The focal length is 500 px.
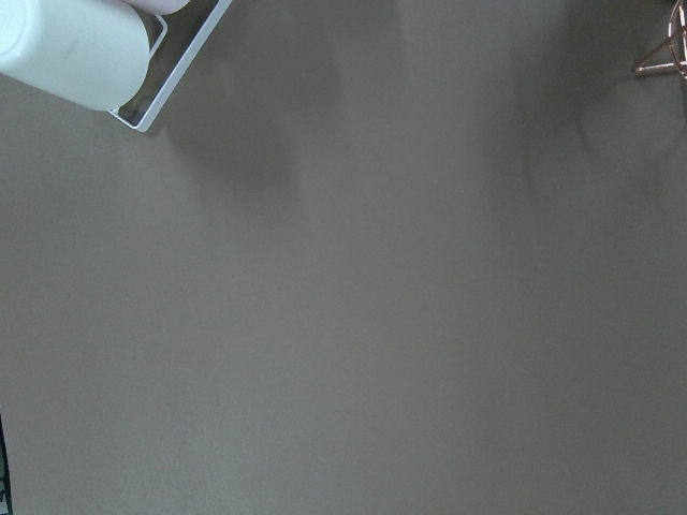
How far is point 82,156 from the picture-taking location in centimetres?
43.2

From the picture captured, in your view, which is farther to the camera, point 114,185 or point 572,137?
point 114,185

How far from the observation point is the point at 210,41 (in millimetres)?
418

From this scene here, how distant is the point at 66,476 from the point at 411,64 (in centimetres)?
46.2

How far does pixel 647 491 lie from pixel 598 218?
8.60 inches

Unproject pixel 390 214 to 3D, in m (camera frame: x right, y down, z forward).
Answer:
(0.038, -0.038, 0.405)

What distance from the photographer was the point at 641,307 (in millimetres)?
387

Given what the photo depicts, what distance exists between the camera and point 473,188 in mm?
398

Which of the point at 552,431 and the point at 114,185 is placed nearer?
the point at 552,431

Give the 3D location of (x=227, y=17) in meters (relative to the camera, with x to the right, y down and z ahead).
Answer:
(-0.097, -0.202, 0.416)

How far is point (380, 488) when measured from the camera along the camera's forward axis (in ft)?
1.35

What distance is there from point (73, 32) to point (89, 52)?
1.4 centimetres

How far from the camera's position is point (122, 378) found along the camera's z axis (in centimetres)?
43.3

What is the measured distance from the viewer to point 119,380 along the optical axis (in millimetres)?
433

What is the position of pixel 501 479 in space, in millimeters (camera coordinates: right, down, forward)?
(127, 176, 401)

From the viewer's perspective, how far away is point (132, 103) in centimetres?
42.2

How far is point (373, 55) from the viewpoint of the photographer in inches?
15.89

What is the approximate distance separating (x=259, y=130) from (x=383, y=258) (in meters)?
0.15

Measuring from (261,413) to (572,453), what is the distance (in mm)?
253

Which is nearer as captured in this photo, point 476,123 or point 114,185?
point 476,123

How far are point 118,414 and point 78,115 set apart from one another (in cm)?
26.2
